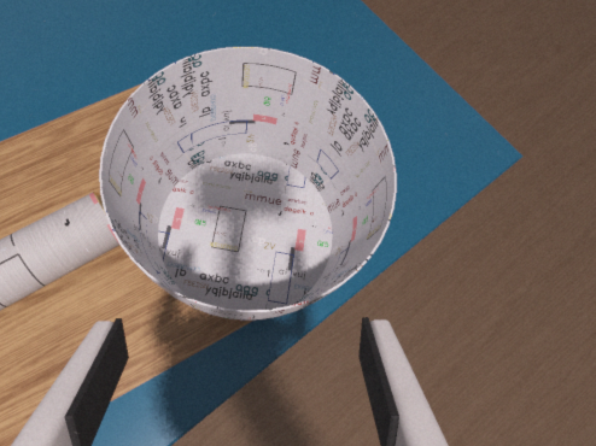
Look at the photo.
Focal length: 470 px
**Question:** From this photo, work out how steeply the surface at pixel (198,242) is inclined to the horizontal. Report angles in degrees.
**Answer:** 0

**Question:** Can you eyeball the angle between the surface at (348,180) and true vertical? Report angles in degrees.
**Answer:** 10

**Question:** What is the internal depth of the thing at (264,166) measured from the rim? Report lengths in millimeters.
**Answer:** 131

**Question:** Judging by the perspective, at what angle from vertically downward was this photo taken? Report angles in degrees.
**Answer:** 23

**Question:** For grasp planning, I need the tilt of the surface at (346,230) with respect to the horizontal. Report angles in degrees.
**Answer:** 79

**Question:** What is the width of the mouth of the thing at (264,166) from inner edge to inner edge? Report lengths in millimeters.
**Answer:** 209

